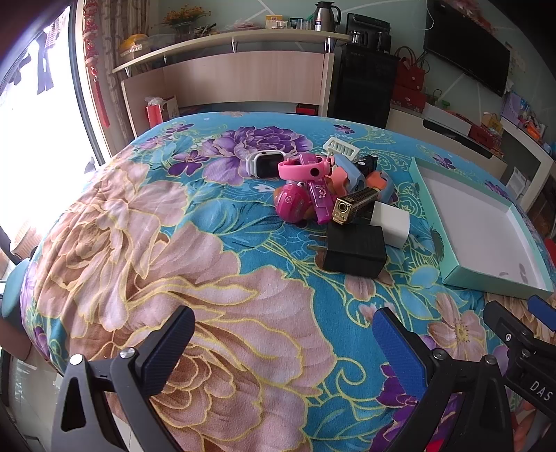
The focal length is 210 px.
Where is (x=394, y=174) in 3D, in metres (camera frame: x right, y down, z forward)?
(0.184, -0.117, 0.302)

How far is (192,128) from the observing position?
0.390 m

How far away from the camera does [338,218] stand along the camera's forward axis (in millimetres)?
180

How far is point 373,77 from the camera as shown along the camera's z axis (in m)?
0.874

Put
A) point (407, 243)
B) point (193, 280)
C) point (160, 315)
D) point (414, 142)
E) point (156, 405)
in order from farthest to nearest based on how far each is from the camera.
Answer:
point (414, 142) > point (407, 243) > point (193, 280) > point (160, 315) > point (156, 405)

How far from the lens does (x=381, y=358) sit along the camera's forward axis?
5.16 inches

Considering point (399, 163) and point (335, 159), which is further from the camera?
point (399, 163)

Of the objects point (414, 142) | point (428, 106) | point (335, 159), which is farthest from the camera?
point (428, 106)

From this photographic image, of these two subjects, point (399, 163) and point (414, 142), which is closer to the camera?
point (399, 163)

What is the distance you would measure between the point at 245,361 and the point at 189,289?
0.247 ft

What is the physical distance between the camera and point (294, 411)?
4.33 inches

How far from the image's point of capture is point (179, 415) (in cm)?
10.1

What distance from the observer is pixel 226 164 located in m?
0.285

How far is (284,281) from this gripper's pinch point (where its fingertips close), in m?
0.041

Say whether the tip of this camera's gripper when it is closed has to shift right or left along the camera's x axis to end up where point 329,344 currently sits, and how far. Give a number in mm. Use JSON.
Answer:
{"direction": "right", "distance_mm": 34}

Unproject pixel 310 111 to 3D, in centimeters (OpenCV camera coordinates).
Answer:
(20.1, -94.4, 129.0)

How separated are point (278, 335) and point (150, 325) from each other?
10.5cm

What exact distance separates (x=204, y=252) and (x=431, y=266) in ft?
0.749

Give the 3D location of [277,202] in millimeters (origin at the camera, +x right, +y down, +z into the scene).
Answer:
(-4, -40, 199)

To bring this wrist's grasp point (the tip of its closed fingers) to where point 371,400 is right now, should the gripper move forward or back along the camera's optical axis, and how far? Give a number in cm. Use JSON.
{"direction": "back", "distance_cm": 1.9}

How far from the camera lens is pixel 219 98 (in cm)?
126.1

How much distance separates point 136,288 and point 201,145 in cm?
27.4

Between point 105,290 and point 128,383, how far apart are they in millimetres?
169

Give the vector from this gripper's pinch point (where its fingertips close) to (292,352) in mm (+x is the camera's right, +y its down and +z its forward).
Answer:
(7, 41, 7)

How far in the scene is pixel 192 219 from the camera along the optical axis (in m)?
0.210

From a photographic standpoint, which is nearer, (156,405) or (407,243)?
(156,405)

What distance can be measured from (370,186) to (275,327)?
0.199 m
